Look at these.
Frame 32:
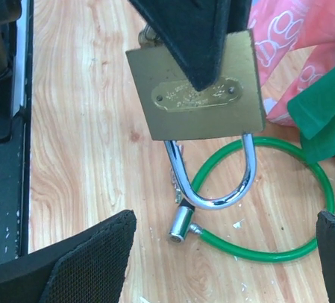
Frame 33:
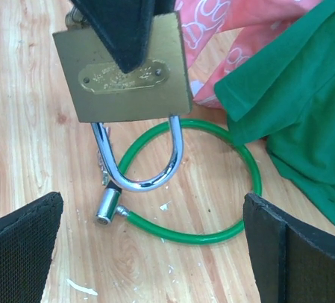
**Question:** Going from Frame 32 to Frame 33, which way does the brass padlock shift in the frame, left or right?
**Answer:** Left

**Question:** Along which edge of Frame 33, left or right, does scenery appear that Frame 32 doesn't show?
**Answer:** Right

